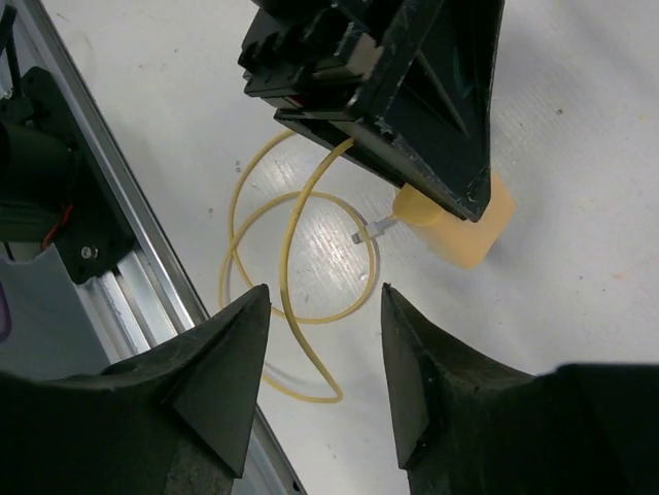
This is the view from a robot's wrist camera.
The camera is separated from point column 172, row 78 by 33.3 cm.
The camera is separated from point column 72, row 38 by 36.8 cm.
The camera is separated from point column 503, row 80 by 25.6 cm.
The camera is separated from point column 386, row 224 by 27.5 cm.
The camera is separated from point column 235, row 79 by 31.5 cm.
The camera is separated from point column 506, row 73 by 25.5 cm.
